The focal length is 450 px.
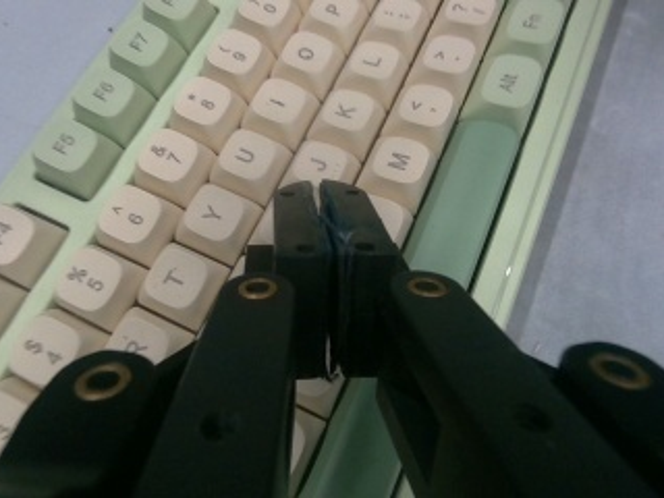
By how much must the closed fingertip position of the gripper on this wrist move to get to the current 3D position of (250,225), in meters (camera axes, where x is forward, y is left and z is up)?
(0.009, 0.017, 0.002)

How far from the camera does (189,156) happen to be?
0.118 meters

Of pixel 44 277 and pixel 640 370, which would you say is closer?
pixel 640 370

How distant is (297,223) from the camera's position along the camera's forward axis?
0.091 m

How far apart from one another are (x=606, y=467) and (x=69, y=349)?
0.103 meters

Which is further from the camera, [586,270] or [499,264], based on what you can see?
[586,270]

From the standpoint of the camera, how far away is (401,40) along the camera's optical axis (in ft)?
0.441

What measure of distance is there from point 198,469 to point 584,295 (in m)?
0.124

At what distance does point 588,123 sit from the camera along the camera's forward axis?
0.512ft

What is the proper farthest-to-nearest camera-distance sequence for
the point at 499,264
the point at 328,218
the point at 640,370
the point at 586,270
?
1. the point at 586,270
2. the point at 499,264
3. the point at 328,218
4. the point at 640,370

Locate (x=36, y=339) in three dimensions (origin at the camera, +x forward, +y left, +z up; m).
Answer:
(0.099, 0.069, -0.021)

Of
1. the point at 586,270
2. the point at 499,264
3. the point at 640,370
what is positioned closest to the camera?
the point at 640,370

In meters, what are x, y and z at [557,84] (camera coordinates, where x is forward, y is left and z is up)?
(0.136, -0.065, 0.048)

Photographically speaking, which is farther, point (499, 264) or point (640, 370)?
point (499, 264)

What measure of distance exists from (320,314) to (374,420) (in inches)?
1.23

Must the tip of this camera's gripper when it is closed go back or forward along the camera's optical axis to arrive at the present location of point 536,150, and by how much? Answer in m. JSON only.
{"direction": "forward", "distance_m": 0.021}

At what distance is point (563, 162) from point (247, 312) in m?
0.124

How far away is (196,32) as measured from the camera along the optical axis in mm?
137

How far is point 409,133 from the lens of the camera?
123 millimetres

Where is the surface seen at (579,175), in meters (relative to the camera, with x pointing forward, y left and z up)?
(0.149, -0.078, 0.023)

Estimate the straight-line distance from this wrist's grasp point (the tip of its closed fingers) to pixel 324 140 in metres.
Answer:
0.029

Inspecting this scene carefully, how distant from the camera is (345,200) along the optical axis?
0.321 feet

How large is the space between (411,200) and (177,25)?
88 millimetres

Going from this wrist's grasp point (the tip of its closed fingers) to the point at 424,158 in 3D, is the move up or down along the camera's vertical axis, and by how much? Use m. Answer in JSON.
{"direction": "up", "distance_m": 0.019}

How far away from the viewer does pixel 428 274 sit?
83 millimetres

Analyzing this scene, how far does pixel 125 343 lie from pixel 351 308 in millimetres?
56

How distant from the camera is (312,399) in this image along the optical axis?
0.097 meters
